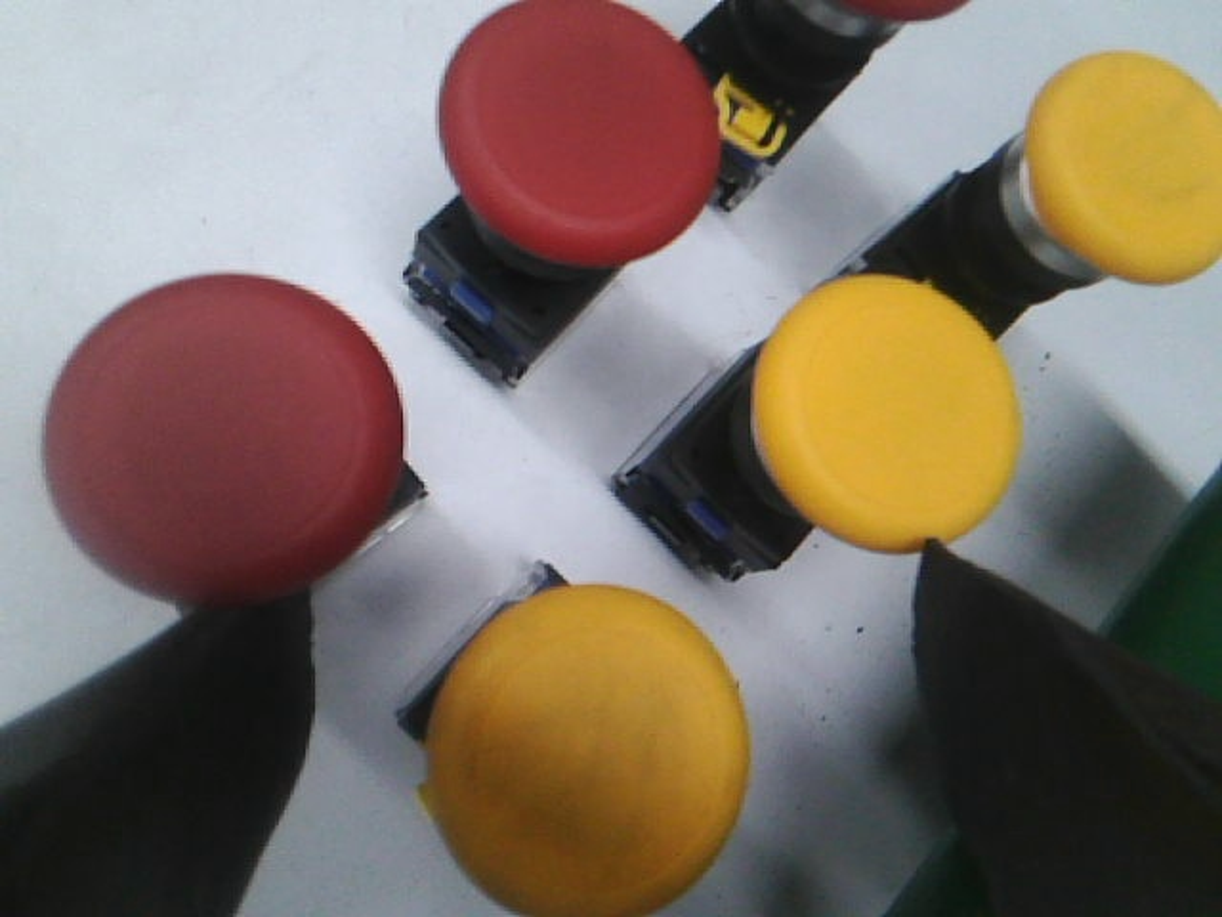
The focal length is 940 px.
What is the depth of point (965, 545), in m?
0.210
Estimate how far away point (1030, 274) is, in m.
0.162
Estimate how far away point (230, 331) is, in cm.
10.8
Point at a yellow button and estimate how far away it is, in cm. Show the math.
Position in the image: (583, 746)
Edge pixels: (464, 870), (701, 633)
Apparent size = sqrt((701 - 464)^2 + (870 - 633)^2) = 335 px
Actual size: about 3.8 cm
Depth = focal length * actual size / apparent size = 940 * 3.8 / 335 = 10.7 cm
